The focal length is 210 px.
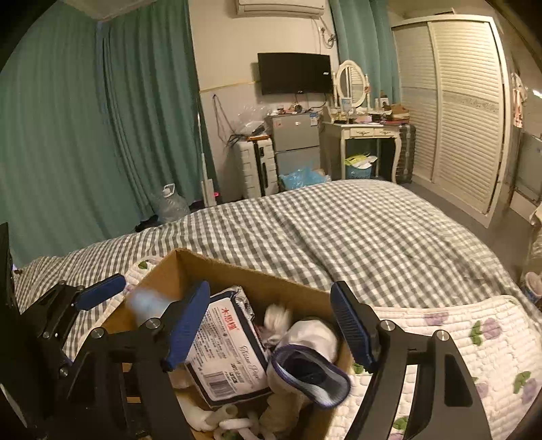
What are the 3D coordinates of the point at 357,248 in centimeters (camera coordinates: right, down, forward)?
(15.8, 3.8, 35.3)

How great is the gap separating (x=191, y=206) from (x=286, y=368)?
217.9 centimetres

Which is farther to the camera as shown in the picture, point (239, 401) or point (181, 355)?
point (239, 401)

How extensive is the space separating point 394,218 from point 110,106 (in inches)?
88.65

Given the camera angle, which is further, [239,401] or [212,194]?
[212,194]

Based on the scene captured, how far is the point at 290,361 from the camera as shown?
109 mm

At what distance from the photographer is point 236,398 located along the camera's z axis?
15.2 centimetres

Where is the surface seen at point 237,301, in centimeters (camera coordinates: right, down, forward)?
(-2.9, 6.8, 18.4)

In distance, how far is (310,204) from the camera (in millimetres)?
490

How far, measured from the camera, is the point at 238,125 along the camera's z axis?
1709 mm

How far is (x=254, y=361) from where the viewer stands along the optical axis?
0.162m

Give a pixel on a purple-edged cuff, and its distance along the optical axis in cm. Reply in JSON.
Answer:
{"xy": [311, 366], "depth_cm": 10.6}

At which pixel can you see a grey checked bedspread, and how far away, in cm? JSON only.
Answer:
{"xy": [355, 230], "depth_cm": 39.0}

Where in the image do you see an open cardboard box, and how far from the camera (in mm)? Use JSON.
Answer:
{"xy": [217, 268], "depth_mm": 218}

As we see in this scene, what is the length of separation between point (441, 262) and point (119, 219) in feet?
6.643

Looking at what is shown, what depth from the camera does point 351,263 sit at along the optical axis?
33.4 centimetres

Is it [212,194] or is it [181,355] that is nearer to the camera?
[181,355]

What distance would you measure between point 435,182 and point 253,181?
199.3 centimetres

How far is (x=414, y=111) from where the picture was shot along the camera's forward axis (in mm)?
1713

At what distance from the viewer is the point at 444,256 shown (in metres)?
0.283

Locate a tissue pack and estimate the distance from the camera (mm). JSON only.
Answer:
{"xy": [226, 348], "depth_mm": 162}
